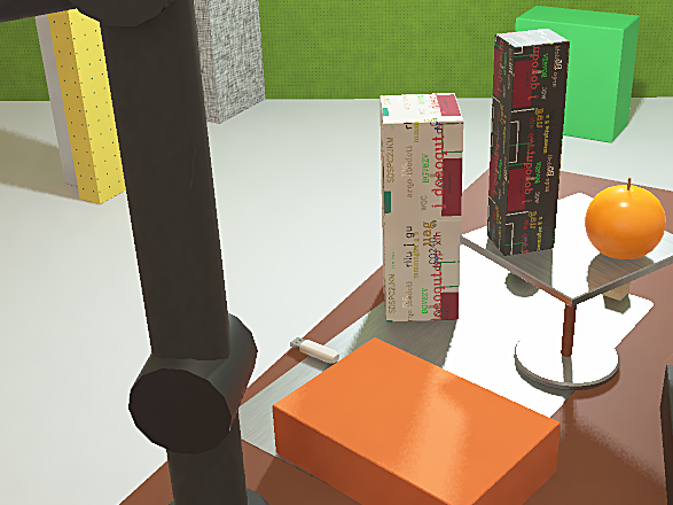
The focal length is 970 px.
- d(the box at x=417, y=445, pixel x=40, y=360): 70.6 in
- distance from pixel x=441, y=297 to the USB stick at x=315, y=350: 5.4 in
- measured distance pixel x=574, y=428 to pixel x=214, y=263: 15.2 in
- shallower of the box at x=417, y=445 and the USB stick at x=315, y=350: the box
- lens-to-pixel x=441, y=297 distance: 37.1 in
